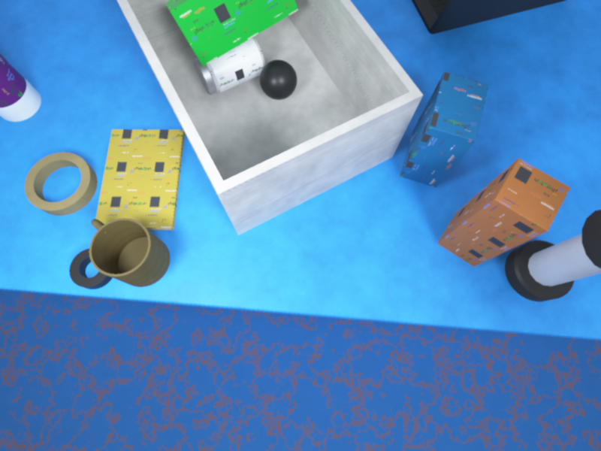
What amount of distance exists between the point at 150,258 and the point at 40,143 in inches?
13.48

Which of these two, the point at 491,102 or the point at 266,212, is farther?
the point at 491,102

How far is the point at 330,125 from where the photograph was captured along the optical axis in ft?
2.24

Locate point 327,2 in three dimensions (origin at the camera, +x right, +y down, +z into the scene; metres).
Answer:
(0.042, -0.349, 0.595)

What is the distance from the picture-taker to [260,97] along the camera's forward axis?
700mm

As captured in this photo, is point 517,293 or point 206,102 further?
point 206,102

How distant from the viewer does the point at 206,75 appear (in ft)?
2.10

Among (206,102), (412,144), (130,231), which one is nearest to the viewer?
(130,231)

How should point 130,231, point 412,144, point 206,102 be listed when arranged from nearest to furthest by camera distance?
point 130,231
point 412,144
point 206,102

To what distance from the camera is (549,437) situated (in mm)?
1087

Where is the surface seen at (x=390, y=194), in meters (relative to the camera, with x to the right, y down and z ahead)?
(0.153, -0.053, 0.645)

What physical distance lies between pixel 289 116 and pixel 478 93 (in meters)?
0.31

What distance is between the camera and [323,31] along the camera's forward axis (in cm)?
65.3

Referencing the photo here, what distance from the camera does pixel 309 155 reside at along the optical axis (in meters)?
0.49

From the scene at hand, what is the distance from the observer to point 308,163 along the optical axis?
0.51 metres

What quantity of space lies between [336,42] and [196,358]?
0.95 m

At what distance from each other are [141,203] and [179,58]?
303 mm

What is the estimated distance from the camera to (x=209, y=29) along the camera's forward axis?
1.920 feet

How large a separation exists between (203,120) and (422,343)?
36.05 inches

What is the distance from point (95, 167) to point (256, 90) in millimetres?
315

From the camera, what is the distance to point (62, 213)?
0.62 metres

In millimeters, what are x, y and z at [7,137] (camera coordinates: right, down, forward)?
(-517, -156, 670)
